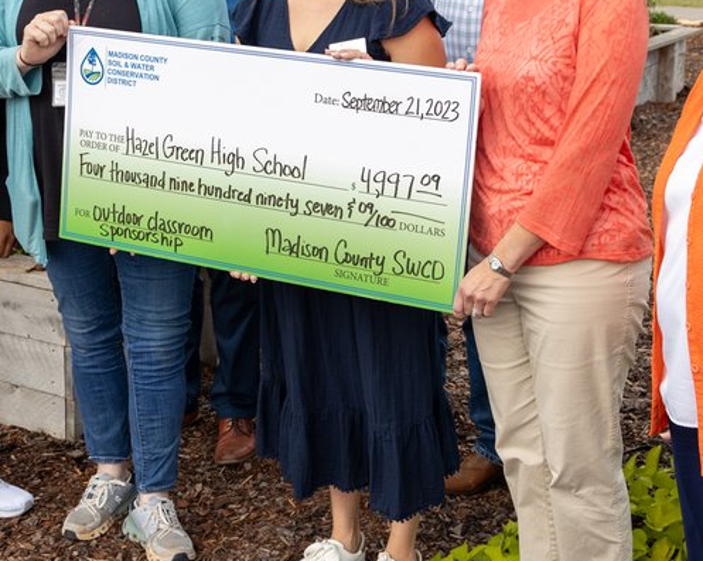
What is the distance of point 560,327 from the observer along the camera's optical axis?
9.26 feet

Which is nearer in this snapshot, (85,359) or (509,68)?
(509,68)

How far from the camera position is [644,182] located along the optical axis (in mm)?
7855

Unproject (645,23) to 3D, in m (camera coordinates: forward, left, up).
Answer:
(2.68, -0.68, 0.59)

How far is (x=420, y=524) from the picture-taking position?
13.0 ft

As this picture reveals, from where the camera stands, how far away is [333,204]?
10.0 feet

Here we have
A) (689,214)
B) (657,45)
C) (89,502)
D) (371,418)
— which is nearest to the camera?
(689,214)

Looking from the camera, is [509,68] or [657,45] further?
[657,45]

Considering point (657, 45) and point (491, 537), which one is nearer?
point (491, 537)

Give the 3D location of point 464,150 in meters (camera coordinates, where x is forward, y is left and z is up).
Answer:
(2.85, -0.27, 0.32)

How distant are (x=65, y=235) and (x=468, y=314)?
127 centimetres

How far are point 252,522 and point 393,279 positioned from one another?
1368mm

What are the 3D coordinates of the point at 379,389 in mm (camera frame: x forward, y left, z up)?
(3251, -76, -295)

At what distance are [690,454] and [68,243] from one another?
6.44 ft

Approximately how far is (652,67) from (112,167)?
764cm

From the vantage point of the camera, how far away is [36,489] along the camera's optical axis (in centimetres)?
418

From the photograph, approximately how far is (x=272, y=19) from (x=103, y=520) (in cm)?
176

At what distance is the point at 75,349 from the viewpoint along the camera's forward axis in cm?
379

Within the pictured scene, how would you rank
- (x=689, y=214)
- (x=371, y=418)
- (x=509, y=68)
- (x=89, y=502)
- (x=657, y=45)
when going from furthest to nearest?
(x=657, y=45) > (x=89, y=502) > (x=371, y=418) > (x=509, y=68) > (x=689, y=214)

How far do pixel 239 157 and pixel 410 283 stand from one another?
605mm

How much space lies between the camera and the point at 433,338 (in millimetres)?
3311

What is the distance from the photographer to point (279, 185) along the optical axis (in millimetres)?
3143

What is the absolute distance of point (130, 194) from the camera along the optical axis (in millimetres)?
3346
